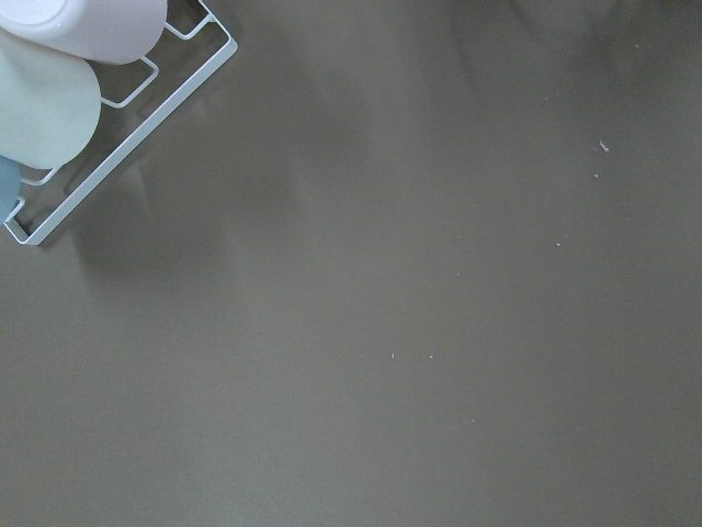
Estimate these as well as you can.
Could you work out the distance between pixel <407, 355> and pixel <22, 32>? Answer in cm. approximately 28.9 cm
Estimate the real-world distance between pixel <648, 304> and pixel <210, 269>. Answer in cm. approximately 30.8 cm
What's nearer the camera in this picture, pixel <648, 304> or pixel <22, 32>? pixel <22, 32>
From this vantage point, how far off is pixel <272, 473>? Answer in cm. approximately 37.2 cm
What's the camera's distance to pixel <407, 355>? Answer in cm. approximately 36.1 cm
